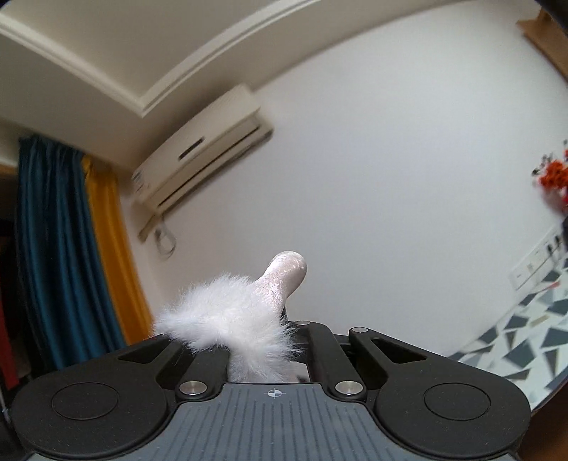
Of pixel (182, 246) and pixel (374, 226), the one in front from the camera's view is pixel (374, 226).
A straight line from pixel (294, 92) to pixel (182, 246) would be 1.13 metres long.
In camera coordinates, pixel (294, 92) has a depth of 1.39 metres.
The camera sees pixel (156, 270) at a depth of 1.57 metres.
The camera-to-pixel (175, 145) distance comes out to 1.38 metres.
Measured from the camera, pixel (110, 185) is 1.55 metres away.
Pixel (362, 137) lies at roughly 1.24 metres from the camera.
